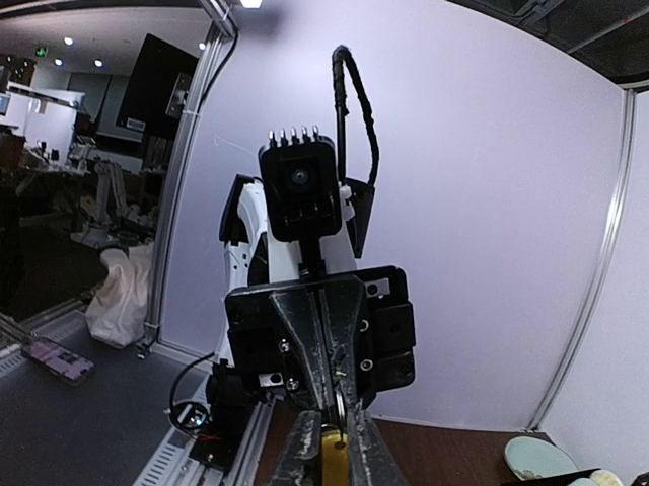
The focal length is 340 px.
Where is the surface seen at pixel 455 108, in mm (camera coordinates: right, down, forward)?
(263, -272, 646)

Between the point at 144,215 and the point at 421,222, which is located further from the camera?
the point at 144,215

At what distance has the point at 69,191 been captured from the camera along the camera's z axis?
3.219m

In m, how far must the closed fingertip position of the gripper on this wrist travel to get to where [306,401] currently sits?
0.058

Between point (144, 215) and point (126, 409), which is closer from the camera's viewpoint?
point (126, 409)

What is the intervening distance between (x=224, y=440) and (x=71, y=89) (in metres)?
5.242

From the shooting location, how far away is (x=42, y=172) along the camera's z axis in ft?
8.660

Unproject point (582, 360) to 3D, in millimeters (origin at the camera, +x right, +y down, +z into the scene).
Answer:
(635, 303, 662)

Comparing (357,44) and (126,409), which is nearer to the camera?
(126,409)

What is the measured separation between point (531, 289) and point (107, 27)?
464.4cm

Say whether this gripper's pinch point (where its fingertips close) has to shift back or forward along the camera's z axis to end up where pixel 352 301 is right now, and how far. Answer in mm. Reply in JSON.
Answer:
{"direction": "forward", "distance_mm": 59}

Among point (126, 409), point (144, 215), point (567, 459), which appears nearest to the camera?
point (126, 409)

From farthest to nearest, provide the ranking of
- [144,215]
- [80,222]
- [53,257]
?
[80,222] > [53,257] > [144,215]

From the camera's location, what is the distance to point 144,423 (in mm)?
460

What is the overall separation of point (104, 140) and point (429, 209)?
4760mm

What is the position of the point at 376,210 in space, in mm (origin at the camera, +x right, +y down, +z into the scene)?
(95, -59, 676)

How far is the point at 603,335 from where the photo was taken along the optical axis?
0.619 meters

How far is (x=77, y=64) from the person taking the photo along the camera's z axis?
3579 millimetres

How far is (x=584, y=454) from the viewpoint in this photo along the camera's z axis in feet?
1.736

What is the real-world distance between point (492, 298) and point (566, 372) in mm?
334

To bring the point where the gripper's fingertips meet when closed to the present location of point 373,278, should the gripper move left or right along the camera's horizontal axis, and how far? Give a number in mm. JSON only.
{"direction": "right", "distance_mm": 24}

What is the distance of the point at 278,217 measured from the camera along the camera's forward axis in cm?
16.2

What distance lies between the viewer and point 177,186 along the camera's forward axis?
668mm

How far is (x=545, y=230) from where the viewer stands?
0.679 m

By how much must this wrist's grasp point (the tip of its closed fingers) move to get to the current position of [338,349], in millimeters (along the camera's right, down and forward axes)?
(2, -14, 30)

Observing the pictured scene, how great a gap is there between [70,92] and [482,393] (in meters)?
4.544

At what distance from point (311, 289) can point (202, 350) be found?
0.665 metres
